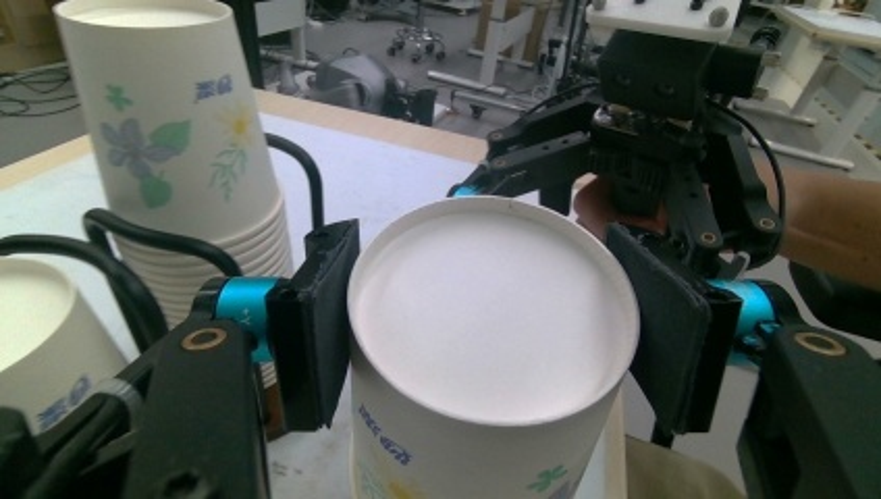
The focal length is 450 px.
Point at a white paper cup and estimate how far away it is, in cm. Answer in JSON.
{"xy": [493, 314], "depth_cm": 8.5}
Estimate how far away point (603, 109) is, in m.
0.214
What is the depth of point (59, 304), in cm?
12.4
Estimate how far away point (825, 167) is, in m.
2.521
